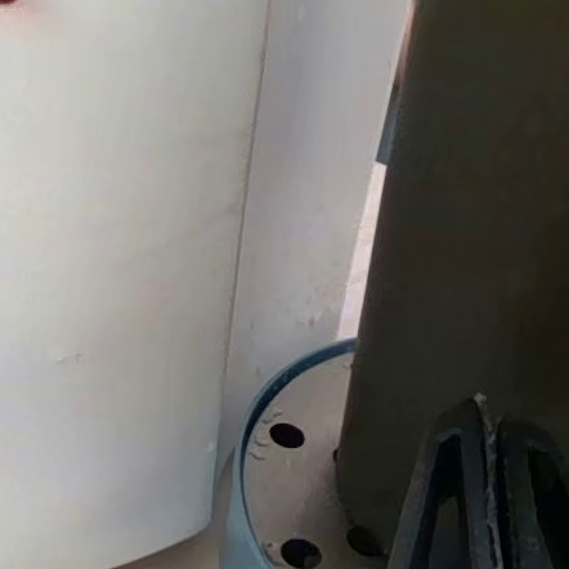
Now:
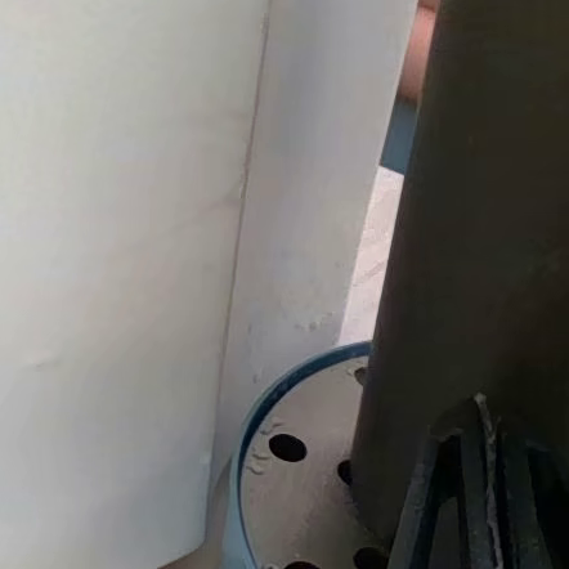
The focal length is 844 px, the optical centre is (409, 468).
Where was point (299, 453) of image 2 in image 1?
[297, 441]
